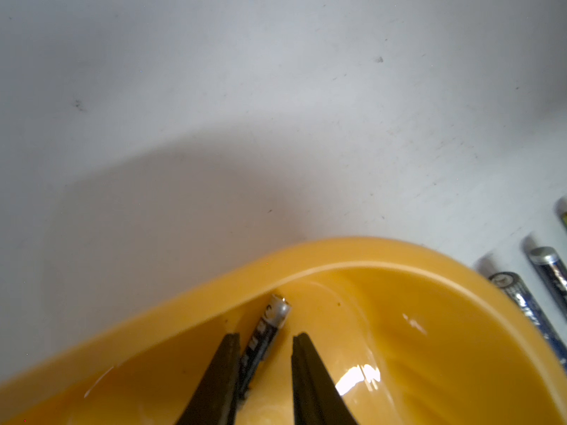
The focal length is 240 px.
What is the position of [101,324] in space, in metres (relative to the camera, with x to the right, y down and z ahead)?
(-0.077, 0.044, 0.097)

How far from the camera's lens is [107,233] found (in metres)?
0.099

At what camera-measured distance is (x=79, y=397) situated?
0.299 feet

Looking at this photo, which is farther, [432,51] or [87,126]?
[432,51]

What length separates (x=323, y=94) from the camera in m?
0.119

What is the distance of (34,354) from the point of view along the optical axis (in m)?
0.091

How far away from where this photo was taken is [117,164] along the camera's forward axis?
10.1 centimetres

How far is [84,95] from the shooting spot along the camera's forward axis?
10.1 cm

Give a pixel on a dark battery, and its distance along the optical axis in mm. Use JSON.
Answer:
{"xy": [271, 319], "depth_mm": 102}

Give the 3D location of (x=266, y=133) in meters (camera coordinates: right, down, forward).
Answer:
(-0.008, -0.035, 0.113)

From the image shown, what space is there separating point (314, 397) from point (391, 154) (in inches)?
4.07

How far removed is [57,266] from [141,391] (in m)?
0.060

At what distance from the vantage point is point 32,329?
92 mm

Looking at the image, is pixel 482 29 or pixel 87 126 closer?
pixel 87 126

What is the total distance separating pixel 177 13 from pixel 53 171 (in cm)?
8.9

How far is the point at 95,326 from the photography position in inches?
3.79

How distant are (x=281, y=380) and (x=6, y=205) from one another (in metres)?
0.137
